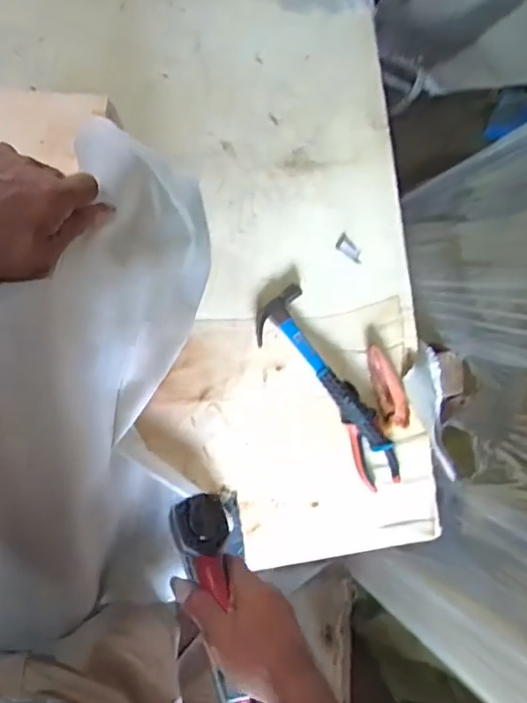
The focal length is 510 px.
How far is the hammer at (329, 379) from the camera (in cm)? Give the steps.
Edges: (287, 286), (385, 451)
Real size across the view ≈ 28.1 cm
Size in pixels = sqrt((385 - 287)^2 + (451 - 286)^2) = 192 px
Depth = focal length * real size / size in pixels = 510 * 28.1 / 192 = 74.6 cm
